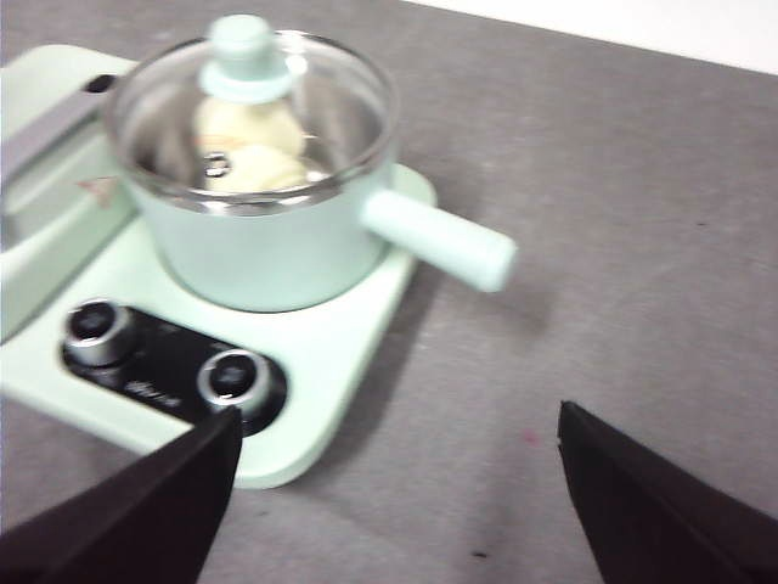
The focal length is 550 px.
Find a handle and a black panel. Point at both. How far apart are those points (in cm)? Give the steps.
Handle: pixel (438, 239), depth: about 28.2 cm
Black panel: pixel (159, 366), depth: about 29.9 cm
Gap in the image plane: about 16.5 cm
Depth gap = 29.9 - 28.2 = 1.7 cm
Total distance = sqrt(gap in the image plane^2 + depth gap^2) = sqrt(16.5^2 + 1.7^2) = 16.6 cm
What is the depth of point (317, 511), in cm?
31.0
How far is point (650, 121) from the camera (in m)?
0.560
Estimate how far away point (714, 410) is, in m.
0.358
